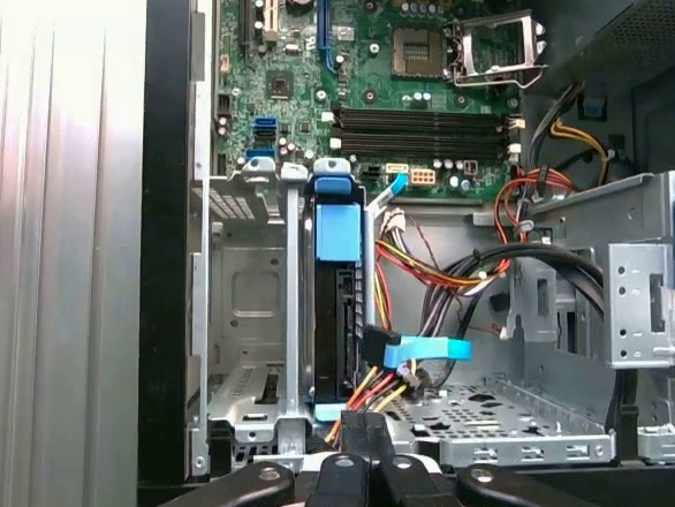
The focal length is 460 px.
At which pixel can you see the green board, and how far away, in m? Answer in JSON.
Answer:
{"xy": [424, 50], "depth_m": 0.369}

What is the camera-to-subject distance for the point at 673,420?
0.223 m

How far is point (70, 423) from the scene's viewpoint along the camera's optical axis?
34.2 cm

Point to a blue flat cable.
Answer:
(424,352)

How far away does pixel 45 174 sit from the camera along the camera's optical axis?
13.95 inches

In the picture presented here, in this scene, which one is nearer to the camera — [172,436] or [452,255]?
[172,436]

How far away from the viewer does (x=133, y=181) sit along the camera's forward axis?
360mm

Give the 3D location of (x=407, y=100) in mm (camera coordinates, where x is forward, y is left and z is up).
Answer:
(367, -56, 122)

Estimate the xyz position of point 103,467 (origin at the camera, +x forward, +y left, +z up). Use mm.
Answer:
(342, 181, -165)

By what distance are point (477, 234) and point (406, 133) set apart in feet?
0.334

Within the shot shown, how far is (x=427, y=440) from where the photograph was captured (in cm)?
20.4

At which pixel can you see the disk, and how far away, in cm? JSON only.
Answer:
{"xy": [334, 327], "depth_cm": 21.6}

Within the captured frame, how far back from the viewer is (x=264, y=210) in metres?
0.303

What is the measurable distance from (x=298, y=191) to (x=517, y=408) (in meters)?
0.202

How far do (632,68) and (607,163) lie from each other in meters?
0.079

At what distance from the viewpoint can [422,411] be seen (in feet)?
0.922

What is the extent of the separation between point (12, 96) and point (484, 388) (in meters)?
0.437

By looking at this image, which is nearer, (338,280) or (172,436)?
(172,436)

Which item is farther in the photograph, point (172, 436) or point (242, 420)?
point (242, 420)

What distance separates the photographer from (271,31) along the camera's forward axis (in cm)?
34.6
